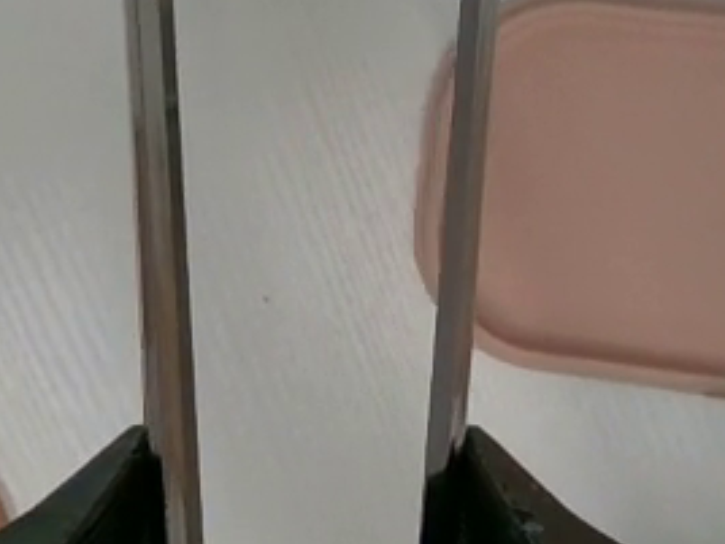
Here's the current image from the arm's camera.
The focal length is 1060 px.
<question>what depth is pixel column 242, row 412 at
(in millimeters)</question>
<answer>318 millimeters</answer>
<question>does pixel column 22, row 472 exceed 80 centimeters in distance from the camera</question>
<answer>nope</answer>
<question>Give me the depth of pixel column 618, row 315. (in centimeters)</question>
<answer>28.9 centimeters</answer>
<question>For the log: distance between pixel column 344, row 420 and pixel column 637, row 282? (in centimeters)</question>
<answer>9.3 centimeters</answer>
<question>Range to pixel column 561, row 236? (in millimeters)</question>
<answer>287 millimeters</answer>
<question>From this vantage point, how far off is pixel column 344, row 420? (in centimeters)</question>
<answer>31.3 centimeters</answer>
